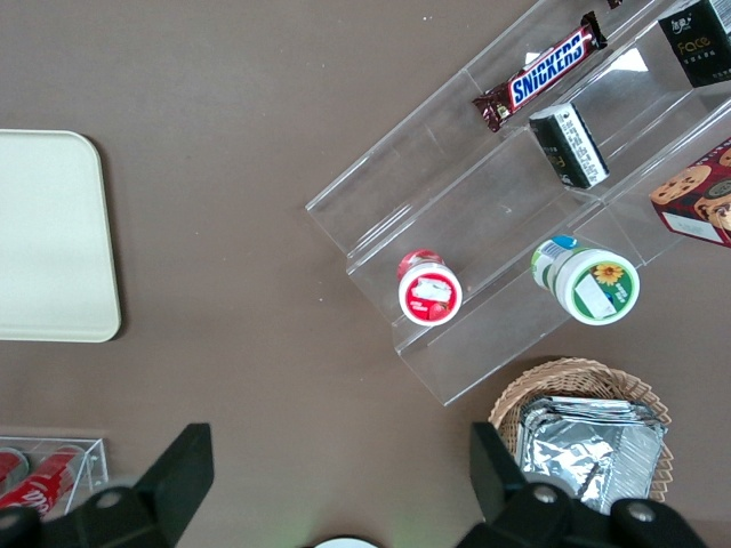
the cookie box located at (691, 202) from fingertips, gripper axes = Right 25.0cm, up 8.5cm, forward 18.7cm.
